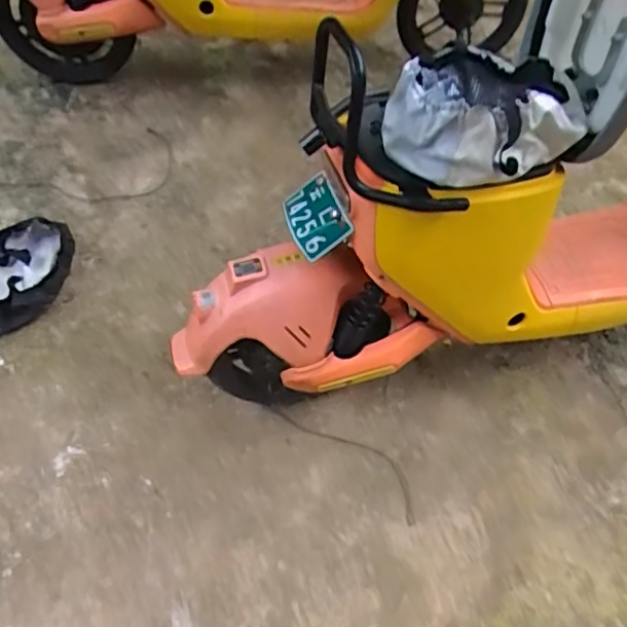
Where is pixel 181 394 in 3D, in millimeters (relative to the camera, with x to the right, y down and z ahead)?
(-305, 186, 1394)

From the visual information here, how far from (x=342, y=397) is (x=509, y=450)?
1.275 feet

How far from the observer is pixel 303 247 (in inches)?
38.97

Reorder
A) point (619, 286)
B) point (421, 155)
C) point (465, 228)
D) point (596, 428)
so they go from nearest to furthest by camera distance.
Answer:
point (421, 155)
point (465, 228)
point (619, 286)
point (596, 428)

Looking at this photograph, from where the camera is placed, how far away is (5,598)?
1.169 m

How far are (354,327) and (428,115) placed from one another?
0.423m

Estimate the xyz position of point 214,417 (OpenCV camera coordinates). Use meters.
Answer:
(-0.227, 0.239, 1.385)

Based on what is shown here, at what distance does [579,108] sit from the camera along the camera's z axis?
0.933 meters

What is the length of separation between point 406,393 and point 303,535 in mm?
405

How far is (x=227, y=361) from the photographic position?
4.103 feet

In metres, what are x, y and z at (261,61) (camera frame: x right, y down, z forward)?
(-0.163, -0.793, 1.899)

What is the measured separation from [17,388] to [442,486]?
3.171 ft

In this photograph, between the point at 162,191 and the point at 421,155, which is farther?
the point at 162,191

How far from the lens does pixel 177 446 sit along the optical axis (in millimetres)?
1335

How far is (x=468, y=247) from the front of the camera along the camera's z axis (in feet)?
3.299

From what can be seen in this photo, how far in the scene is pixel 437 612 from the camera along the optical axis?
119.2 cm

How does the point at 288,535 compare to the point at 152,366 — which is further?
the point at 152,366

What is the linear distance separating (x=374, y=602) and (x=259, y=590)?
229mm

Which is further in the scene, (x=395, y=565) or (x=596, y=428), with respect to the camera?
(x=596, y=428)

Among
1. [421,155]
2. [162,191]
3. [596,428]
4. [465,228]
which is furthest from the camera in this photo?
[162,191]

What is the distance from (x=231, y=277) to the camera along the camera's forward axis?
3.492ft

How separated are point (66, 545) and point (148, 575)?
7.13 inches

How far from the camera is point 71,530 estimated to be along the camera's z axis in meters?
1.246
